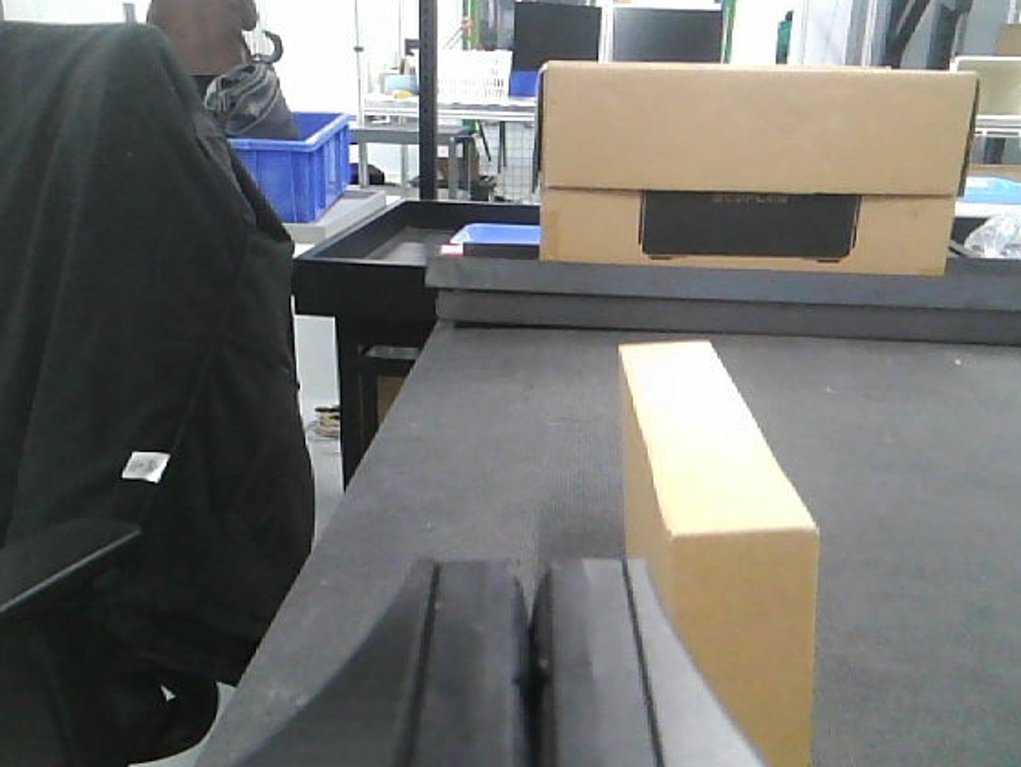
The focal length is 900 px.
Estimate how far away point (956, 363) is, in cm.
96.4
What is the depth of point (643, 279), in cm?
102.9
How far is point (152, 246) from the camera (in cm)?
93.1
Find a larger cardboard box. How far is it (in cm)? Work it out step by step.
Position in the image: (754, 165)
Edges: (538, 158), (966, 174)
Size in the image = √((966 - 538)² + (174 - 158)²) = 428 px
Actual size ≈ 46.9 cm
Distance = focal length × actual size / size in the image = 900 × 46.9 / 428 = 98.6 cm
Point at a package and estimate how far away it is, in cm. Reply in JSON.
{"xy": [714, 509], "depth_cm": 33.8}
